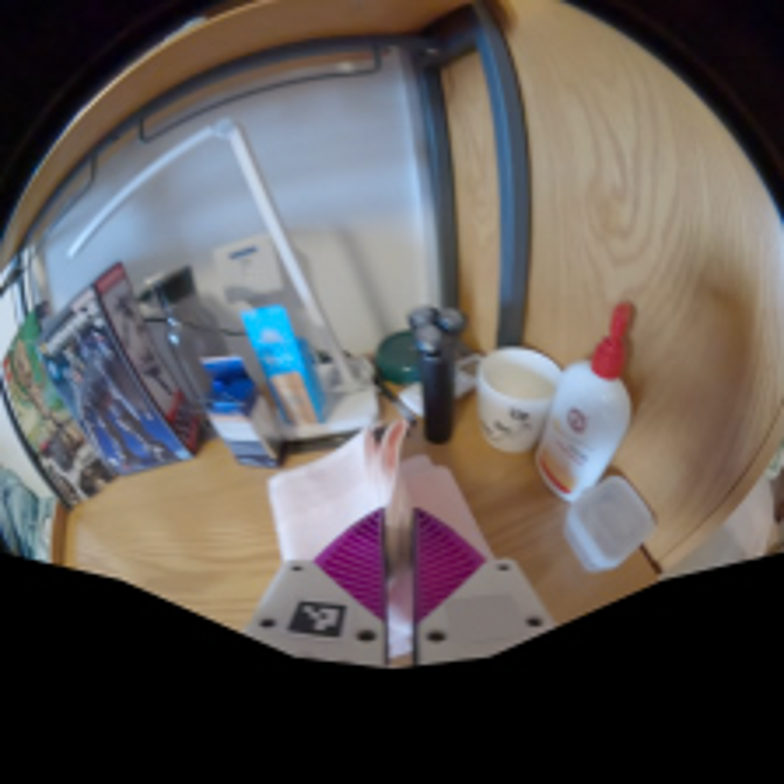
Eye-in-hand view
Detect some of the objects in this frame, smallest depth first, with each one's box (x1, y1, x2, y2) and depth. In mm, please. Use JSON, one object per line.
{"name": "clear plastic container", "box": [564, 476, 654, 570], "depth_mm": 210}
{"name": "white bottle with red pump", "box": [536, 304, 634, 500], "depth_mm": 212}
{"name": "clear plastic bottle", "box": [140, 266, 228, 406], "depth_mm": 299}
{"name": "blue toothpaste box", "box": [242, 304, 326, 427], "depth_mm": 326}
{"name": "white cup", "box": [476, 346, 560, 452], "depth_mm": 338}
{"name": "white desk lamp", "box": [66, 119, 378, 441], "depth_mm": 417}
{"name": "green round container", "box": [374, 329, 420, 385], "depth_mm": 457}

